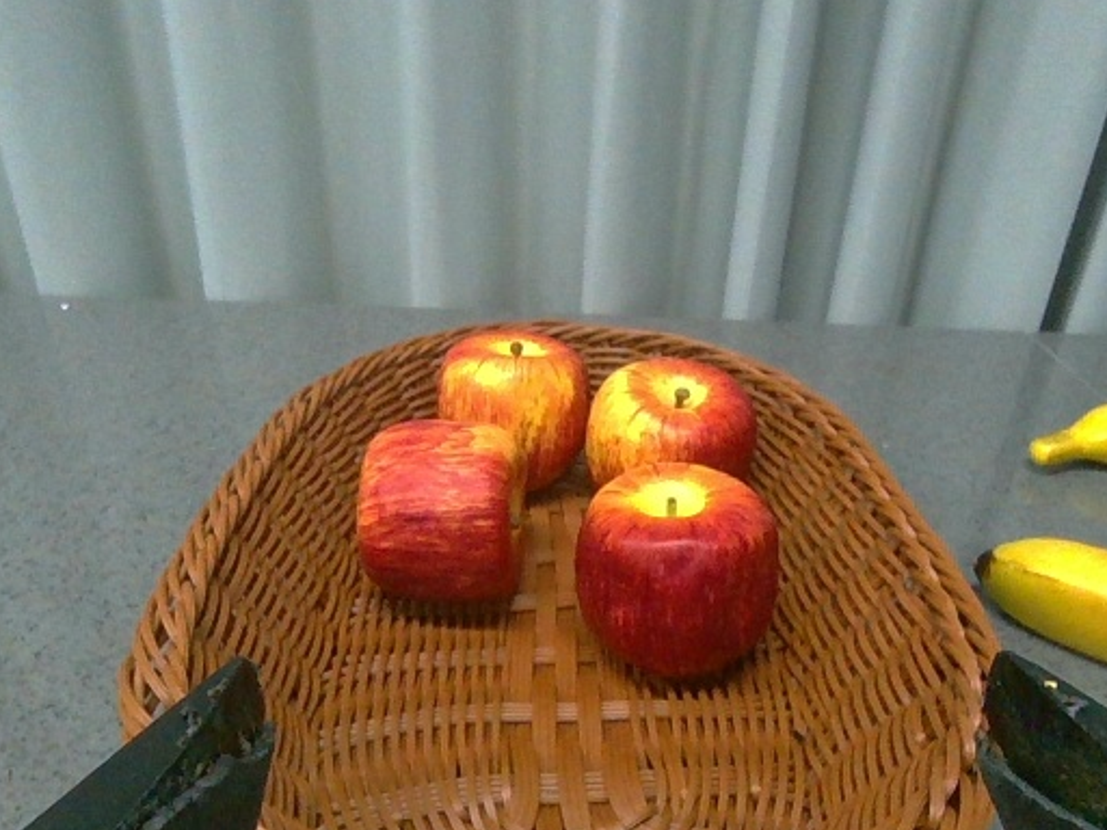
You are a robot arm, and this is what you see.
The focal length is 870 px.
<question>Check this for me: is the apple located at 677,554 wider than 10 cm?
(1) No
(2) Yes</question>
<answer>1</answer>
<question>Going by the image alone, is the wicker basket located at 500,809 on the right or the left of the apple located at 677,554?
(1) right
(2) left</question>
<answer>2</answer>
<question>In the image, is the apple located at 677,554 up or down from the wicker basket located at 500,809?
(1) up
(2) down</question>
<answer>1</answer>
